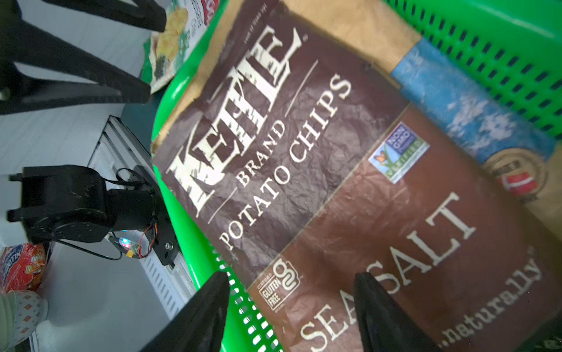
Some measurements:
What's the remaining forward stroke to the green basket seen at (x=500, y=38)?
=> Approximately 6.7 cm.
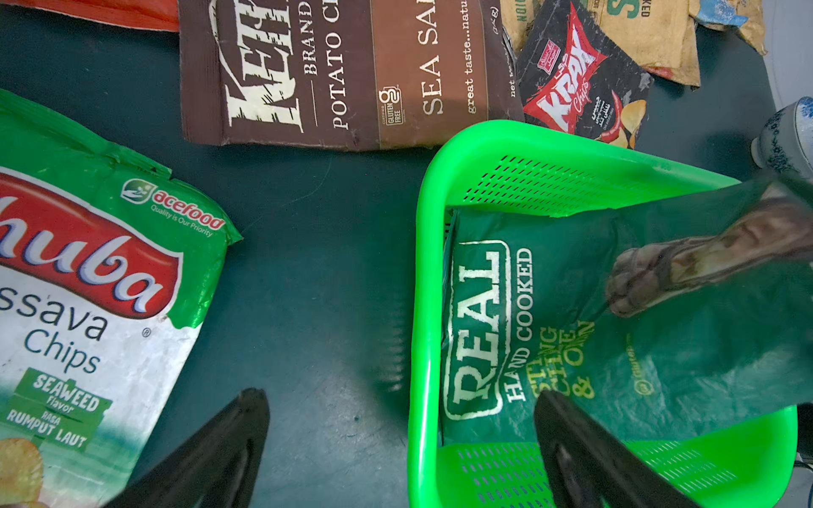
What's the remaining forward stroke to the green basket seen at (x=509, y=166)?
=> Approximately 15.6 cm.
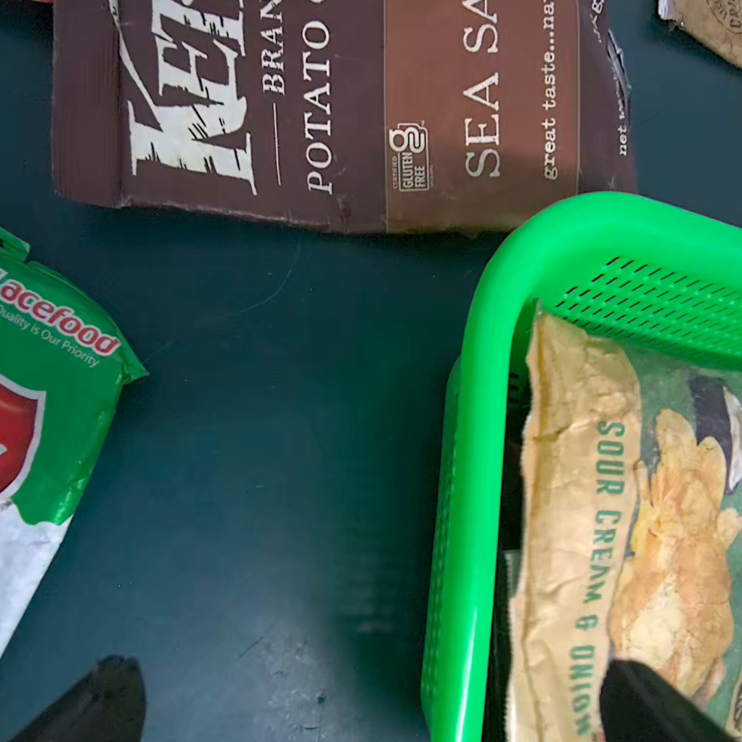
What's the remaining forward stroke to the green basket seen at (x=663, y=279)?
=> Approximately 14.8 cm.
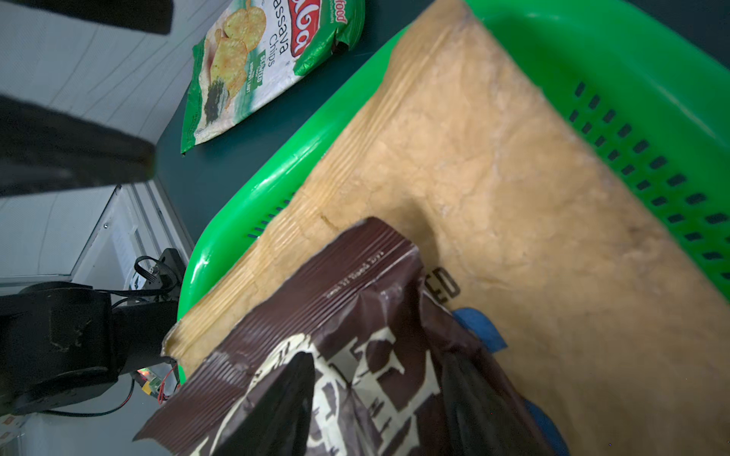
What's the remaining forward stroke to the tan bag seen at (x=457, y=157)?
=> Approximately 2.8 cm.
